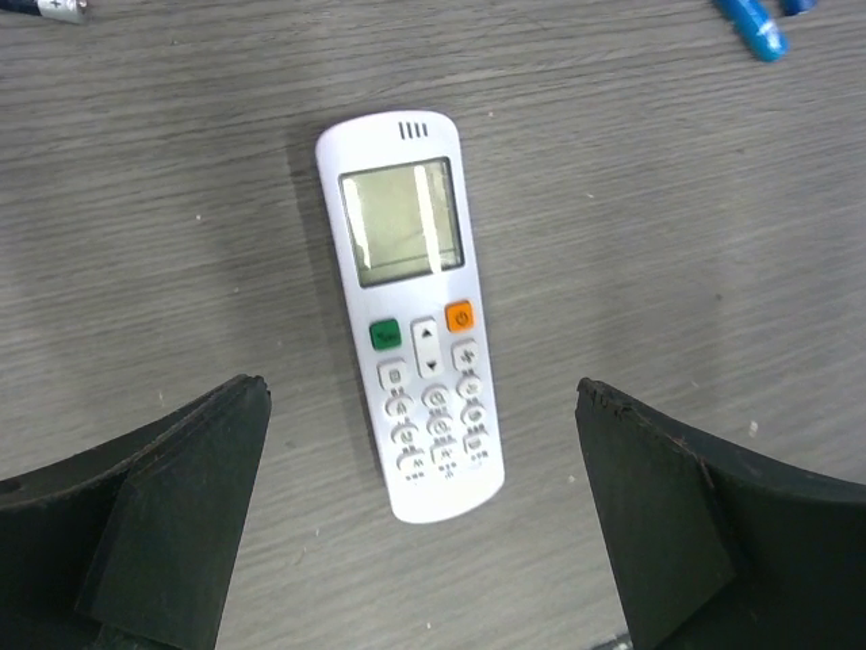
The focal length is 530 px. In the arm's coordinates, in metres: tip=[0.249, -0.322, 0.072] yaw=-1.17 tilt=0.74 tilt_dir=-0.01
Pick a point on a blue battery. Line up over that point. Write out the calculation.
Blue battery: pixel (767, 44)
Spot straight below the gripper: (391, 364)
Offset right in the picture ≈ 0.160 m
Offset up in the picture ≈ 0.117 m
Picture right, in the arm's axes = (cos(yaw), sin(yaw)) = (cos(-1.17), sin(-1.17)) = (0.390, -0.921)
Picture up, in the arm's axes = (-sin(yaw), cos(yaw)) = (0.921, 0.390)
Move = offset right · picture right + offset up · picture up = 0.160 · (0.390, -0.921) + 0.117 · (0.921, 0.390) = (0.170, -0.102) m
New position = tip + move = (0.249, -0.322) + (0.170, -0.102) = (0.419, -0.424) m
Length of the move = √(0.170² + (-0.102)²) = 0.198 m
Lined up before moving (within 0.02 m)? 0.198 ≥ 0.02, so no
